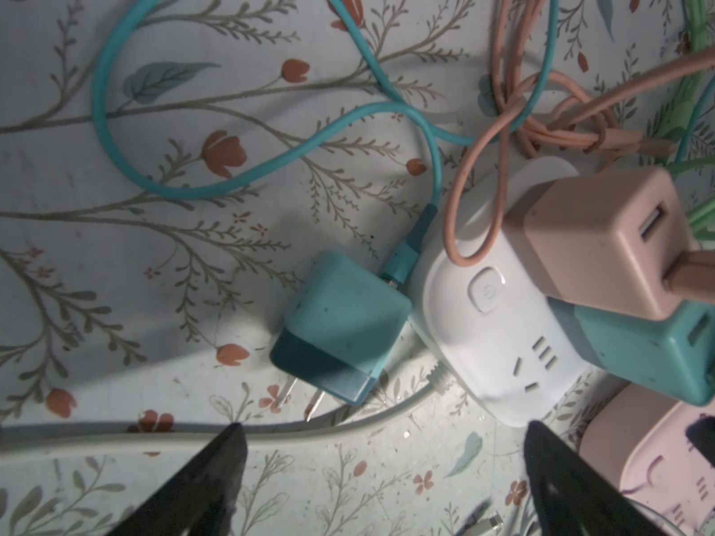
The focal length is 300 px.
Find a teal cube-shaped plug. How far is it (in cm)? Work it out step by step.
Pixel: (346, 317)
Endpoints: (312, 384), (369, 272)
Size in pixels = √((369 − 312)² + (384 − 272)²) = 126 px
Real size ≈ 4.3 cm
Depth = focal length × real size / size in pixels = 300 × 4.3 / 126 = 10.2 cm
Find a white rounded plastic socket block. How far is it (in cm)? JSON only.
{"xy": [483, 319], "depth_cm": 12.5}
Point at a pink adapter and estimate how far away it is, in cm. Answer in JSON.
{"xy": [638, 449], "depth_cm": 17.2}
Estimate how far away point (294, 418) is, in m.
0.136
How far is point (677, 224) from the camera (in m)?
0.087
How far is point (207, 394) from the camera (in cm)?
12.3
